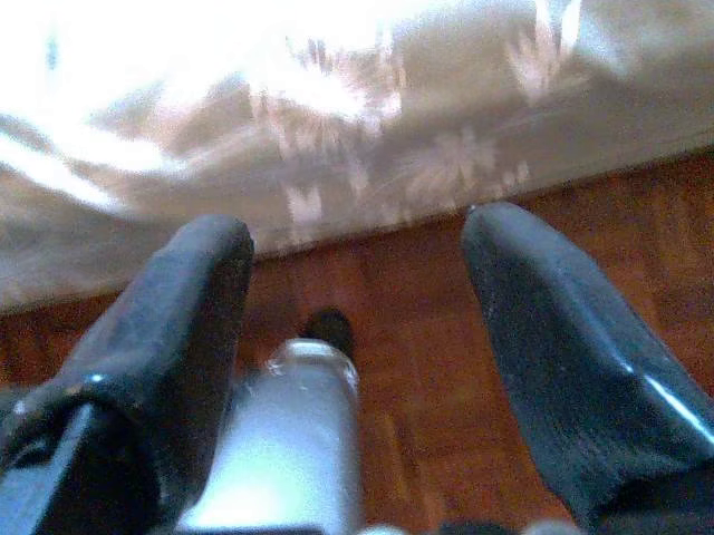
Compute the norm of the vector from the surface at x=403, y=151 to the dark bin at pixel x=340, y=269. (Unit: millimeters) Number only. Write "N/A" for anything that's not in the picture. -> N/A
